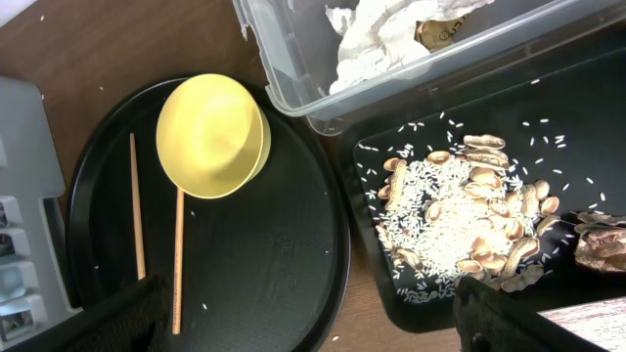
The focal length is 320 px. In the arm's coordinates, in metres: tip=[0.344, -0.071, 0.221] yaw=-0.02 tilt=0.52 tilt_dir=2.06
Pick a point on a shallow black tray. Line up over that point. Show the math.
Shallow black tray: at (266, 264)
Going straight down, the gripper lands at: (372, 215)
Gap right in the image ≈ -0.112 m
Gap up in the image ≈ -0.056 m
Image right, in the arm's axes = (cos(yaw), sin(yaw)) = (cos(-0.02), sin(-0.02)) = (1.000, -0.020)
Image up, in the arm's axes = (-sin(yaw), cos(yaw)) = (0.020, 1.000)
Move = gap right × image right + gap up × image up = -0.112 × (1.000, -0.020) + (-0.056) × (0.020, 1.000) = (-0.113, -0.054) m
Target = tip + move = (0.344, -0.071) + (-0.113, -0.054) = (0.231, -0.125) m
Distance to move = √((-0.113)² + (-0.054)²) = 0.125 m
Lined up before the move (within 0.02 m)? 0.125 ≥ 0.02, so no
